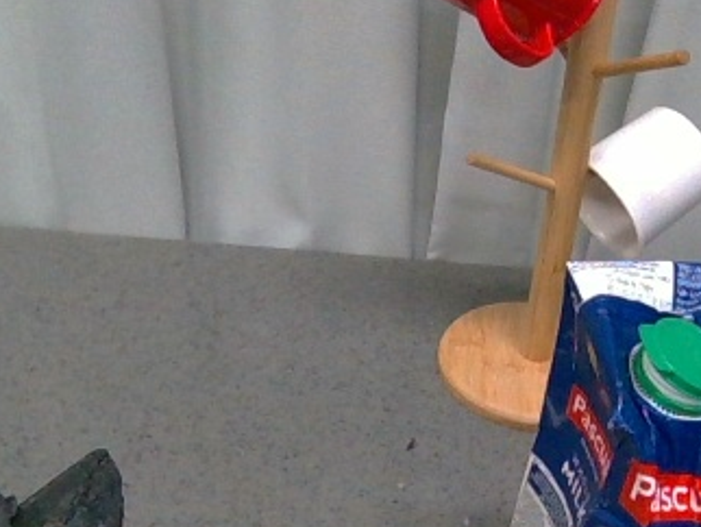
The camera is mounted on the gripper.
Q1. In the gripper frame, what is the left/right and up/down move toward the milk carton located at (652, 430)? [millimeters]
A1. 69 millimeters to the right / 96 millimeters down

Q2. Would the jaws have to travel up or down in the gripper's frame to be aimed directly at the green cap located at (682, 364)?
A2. Down

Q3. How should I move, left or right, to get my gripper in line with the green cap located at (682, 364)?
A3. Right

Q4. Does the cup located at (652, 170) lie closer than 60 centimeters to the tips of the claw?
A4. Yes

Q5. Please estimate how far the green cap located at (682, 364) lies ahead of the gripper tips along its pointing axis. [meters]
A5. Approx. 0.148 meters

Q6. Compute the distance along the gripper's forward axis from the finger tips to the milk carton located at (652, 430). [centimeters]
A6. Approx. 13.9 centimeters

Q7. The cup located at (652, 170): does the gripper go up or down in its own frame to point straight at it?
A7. Down

